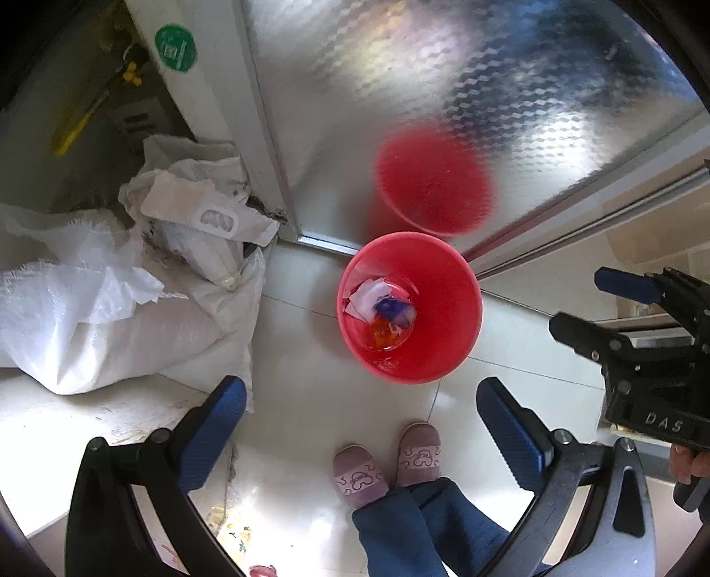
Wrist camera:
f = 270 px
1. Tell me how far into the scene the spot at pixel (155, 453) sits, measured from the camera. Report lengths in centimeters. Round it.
5cm
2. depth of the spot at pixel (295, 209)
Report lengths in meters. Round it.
0.41m
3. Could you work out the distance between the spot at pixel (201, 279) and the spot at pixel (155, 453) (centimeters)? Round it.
40cm
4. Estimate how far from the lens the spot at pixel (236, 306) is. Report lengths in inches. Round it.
17in
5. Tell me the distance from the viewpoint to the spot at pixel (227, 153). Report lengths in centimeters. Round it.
27cm
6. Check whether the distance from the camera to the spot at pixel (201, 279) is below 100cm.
yes
